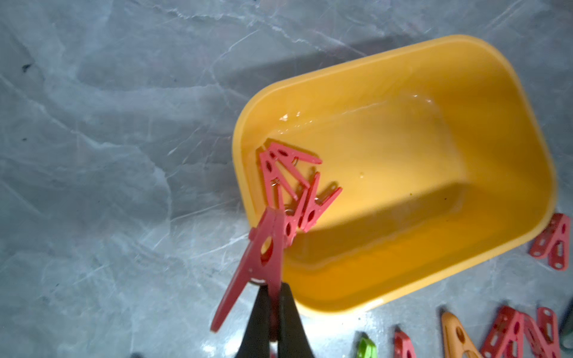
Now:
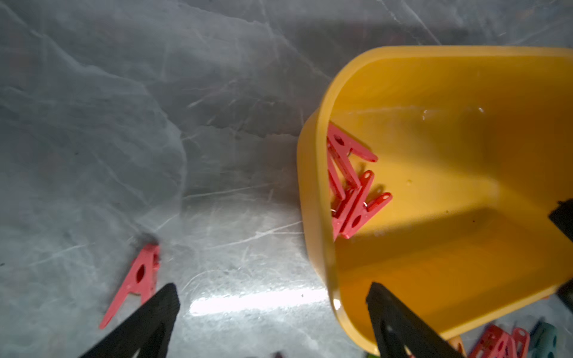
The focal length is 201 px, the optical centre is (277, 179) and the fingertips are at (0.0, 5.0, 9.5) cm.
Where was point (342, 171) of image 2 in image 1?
[294, 177]
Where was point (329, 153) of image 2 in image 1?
[274, 166]
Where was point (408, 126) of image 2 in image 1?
[351, 127]
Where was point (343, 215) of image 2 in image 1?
[298, 213]
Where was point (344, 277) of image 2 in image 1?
[311, 268]
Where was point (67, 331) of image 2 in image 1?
[99, 332]
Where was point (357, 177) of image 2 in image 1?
[306, 179]
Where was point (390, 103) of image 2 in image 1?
[326, 113]
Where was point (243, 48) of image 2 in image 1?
[202, 104]
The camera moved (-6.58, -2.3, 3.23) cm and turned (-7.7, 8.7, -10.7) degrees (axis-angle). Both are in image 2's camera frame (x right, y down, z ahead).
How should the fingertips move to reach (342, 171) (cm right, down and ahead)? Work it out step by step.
Same point in image 1: (294, 177)
Lens distortion: small
Corrected for the turn = (294, 177) rotated by (7.7, -8.7, 10.7) degrees = (266, 150)
Shift in x = 266 - 342 = -76 px
Pixels from centre = 266 - 277 = -11 px
Depth = (focal length * move right - pixels from centre * move ahead) / shift = (201 * (-6.58) - (-11) * 3.23) / (-76) = (-1322.58 - (-35.53)) / (-76) = -1287.05 / (-76) = 16.9 cm
Right of the camera = (x - centre x) * depth / focal length = (342 - 277) * 16.9 / 201 = 5.5 cm
Down from the camera = (y - centre y) * depth / focal length = (171 - 179) * 16.9 / 201 = -0.7 cm
Offset = (right, down, depth) - fingertips = (5.5, -0.7, 16.9) - (0.0, 5.0, 9.5) = (5.5, -5.7, 7.4) cm
If I closed now, would that point be between the fingertips? no
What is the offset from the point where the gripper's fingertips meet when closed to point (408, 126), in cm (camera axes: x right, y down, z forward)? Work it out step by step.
Same point in image 1: (351, 127)
Lens distortion: small
Corrected for the turn = (351, 127) rotated by (7.7, -8.7, 10.7) degrees = (331, 112)
Shift in x = 331 - 408 = -77 px
Pixels from centre = 331 - 277 = 54 px
Depth = (focal length * move right - pixels from centre * move ahead) / shift = (201 * (-6.58) - 54 * 3.23) / (-77) = (-1322.58 - 174.42) / (-77) = -1497 / (-77) = 19.4 cm
Right of the camera ≈ 12.7 cm
Down from the camera ≈ -4.9 cm
Offset = (right, down, depth) - fingertips = (12.7, -4.9, 19.4) - (0.0, 5.0, 9.5) = (12.7, -9.9, 9.9) cm
If I closed now, would that point be between the fingertips? no
